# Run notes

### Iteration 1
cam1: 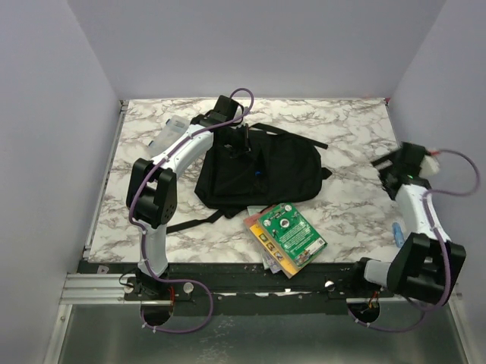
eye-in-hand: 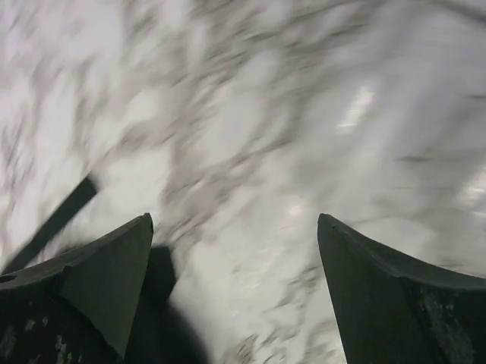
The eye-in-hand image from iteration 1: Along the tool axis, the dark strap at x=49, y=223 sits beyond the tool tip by 132 millimetres.

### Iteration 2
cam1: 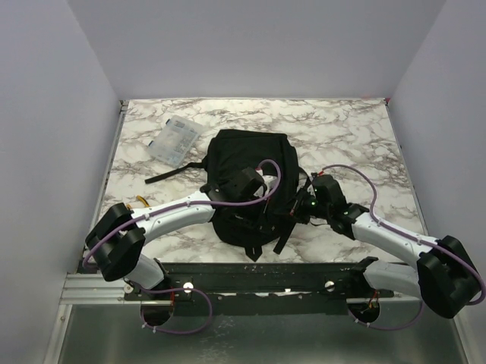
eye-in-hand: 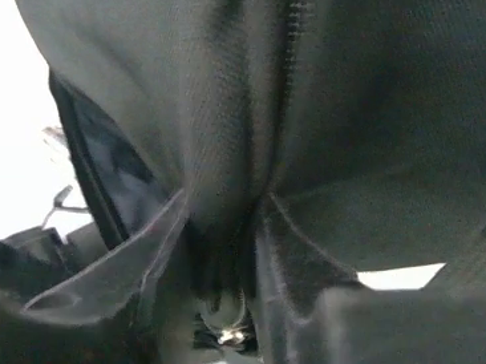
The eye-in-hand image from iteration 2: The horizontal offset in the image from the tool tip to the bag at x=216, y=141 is 1 millimetre left.
